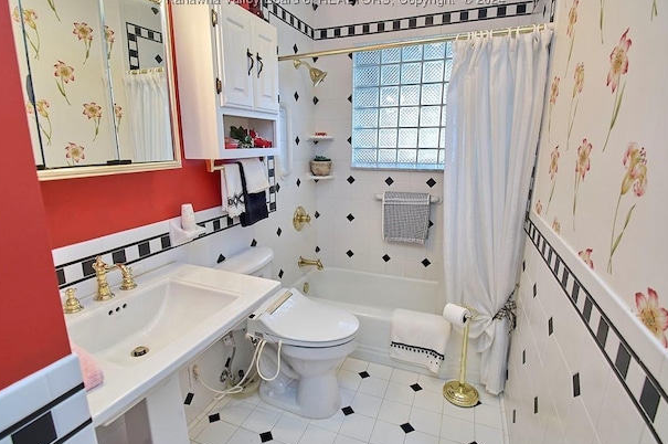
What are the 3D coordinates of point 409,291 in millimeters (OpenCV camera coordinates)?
(592, 547, 2781)

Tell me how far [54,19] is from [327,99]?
190 centimetres

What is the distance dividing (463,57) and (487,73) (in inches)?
6.2

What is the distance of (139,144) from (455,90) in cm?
161

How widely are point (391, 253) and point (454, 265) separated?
2.56ft

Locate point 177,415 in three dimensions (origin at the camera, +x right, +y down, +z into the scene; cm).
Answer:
(-56, 69, 124)

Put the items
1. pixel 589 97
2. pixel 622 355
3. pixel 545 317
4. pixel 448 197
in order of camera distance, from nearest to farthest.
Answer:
1. pixel 622 355
2. pixel 589 97
3. pixel 545 317
4. pixel 448 197

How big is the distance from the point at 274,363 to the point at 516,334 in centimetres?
131

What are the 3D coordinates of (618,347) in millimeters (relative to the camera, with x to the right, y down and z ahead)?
(575, 253, 716)

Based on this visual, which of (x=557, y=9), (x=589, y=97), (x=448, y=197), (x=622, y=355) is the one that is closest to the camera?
(x=622, y=355)

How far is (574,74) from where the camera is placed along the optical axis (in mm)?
1218

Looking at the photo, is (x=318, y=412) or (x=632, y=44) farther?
(x=318, y=412)

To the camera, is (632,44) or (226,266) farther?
(226,266)

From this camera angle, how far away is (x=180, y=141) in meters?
1.57

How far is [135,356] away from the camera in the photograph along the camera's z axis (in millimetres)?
1201

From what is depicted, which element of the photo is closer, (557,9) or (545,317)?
(545,317)

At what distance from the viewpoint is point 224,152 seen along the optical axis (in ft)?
5.16

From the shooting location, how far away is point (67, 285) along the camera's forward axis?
116cm

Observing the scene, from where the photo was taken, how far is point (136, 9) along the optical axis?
132 centimetres

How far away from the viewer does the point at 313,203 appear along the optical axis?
9.51 feet

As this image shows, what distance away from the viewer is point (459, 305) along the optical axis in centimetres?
208

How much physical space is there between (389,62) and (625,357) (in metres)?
2.39

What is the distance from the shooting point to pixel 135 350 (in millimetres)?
1220
